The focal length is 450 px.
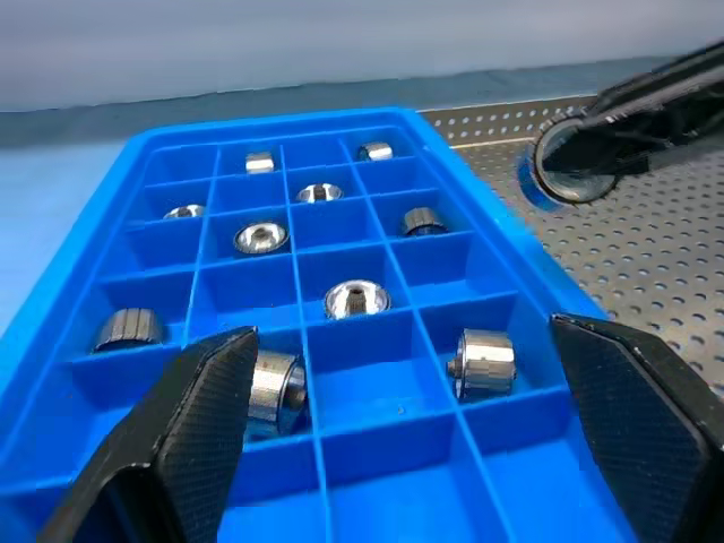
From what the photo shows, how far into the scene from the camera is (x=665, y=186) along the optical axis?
1.261 ft

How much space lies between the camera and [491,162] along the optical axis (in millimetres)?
427

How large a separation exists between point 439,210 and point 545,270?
113 mm

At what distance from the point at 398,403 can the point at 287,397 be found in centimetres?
5.4

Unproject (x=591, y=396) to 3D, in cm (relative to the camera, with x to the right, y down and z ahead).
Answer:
(4.4, 2.3, 8.7)

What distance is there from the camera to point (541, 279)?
18.8 centimetres

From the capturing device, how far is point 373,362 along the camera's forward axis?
0.221 m

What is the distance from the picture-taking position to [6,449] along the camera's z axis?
13.7cm

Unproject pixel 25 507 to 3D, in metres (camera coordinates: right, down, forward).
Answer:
(-0.103, 0.070, 0.134)

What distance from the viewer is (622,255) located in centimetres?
30.4

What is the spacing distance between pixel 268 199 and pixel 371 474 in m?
0.203

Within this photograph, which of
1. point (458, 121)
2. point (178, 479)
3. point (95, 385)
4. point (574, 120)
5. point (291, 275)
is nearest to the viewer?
point (178, 479)

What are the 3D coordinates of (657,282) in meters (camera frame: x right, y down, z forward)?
(0.187, 0.003, 0.281)

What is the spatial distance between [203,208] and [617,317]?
26.4 cm

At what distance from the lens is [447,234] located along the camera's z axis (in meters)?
0.249

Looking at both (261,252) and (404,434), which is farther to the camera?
(261,252)

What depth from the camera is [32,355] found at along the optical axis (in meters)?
0.160

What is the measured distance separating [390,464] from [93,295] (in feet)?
0.505

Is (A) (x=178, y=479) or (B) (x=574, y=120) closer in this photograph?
(A) (x=178, y=479)

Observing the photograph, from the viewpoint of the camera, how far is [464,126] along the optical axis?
1.524 ft

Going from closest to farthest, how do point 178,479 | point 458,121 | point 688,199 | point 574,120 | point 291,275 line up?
point 178,479, point 574,120, point 291,275, point 688,199, point 458,121

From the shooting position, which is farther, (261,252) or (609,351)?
(261,252)

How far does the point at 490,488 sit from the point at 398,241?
0.139 metres
